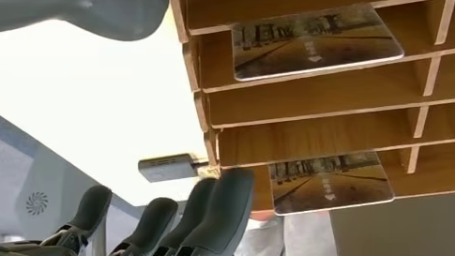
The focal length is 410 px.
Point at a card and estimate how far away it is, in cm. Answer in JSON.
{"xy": [342, 181], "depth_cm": 19.6}
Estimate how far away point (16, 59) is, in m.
0.32
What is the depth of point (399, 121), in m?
0.20
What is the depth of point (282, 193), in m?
0.20
